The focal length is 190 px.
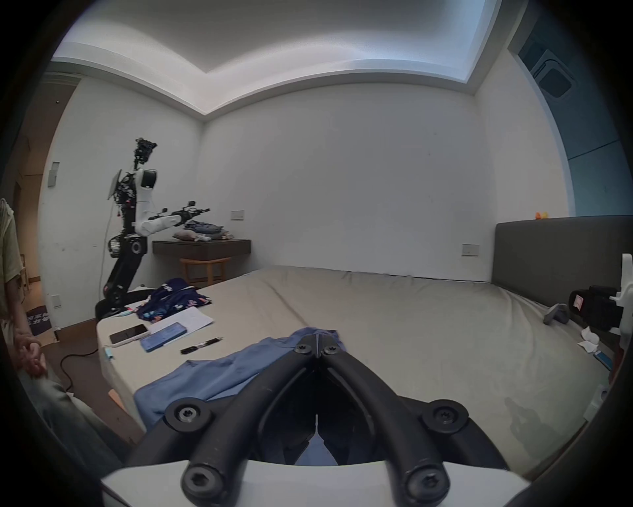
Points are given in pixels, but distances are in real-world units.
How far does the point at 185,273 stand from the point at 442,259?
2137 millimetres

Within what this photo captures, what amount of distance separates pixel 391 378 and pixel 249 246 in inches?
65.45

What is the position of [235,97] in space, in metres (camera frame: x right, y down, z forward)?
(-0.945, -1.818, 1.534)

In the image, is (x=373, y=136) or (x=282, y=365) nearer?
(x=282, y=365)

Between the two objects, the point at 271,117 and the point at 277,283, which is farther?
the point at 271,117

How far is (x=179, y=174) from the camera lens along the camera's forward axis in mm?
1708

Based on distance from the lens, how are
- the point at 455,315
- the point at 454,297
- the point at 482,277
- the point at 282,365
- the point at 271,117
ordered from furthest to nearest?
the point at 271,117, the point at 482,277, the point at 454,297, the point at 455,315, the point at 282,365

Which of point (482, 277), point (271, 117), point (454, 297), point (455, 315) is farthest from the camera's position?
point (271, 117)

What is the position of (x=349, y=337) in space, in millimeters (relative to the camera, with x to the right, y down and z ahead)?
(103, 258, 542)

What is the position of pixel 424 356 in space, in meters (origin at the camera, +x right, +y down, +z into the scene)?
(0.294, 0.280, 0.409)

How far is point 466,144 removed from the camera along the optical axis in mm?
1103

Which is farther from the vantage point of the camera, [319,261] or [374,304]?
[319,261]

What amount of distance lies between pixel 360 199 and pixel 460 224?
85.7 centimetres

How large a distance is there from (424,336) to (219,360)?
0.599 meters

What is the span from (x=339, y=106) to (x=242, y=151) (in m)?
1.074

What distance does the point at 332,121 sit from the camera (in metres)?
1.420

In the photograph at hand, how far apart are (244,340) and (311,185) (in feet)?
4.441

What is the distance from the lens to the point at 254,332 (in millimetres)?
546

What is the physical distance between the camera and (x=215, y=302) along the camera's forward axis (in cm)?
73.9

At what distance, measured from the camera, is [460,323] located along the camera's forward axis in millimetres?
559

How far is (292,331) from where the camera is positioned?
1.865ft

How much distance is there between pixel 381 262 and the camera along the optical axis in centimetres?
144.1

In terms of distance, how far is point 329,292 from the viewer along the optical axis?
3.222 ft
